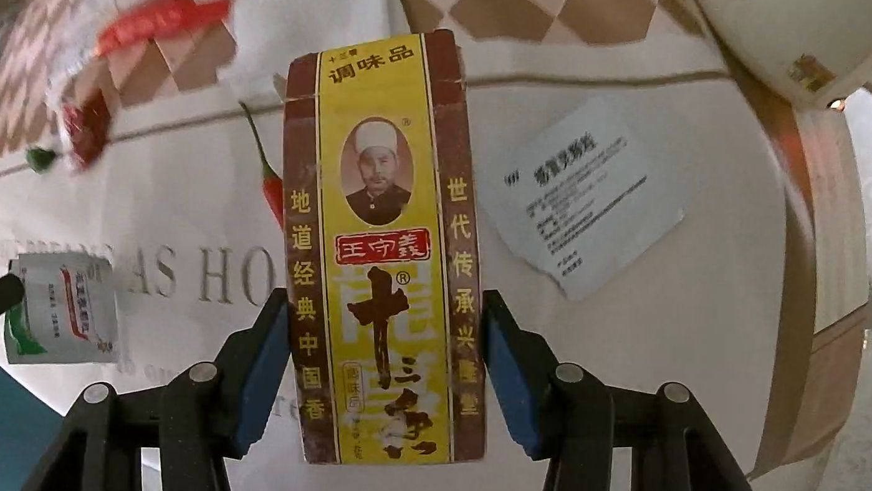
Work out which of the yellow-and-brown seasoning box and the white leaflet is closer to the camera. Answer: yellow-and-brown seasoning box
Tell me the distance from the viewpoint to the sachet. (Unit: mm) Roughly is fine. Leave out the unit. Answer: 151
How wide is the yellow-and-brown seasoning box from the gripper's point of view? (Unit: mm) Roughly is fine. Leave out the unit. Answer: 52
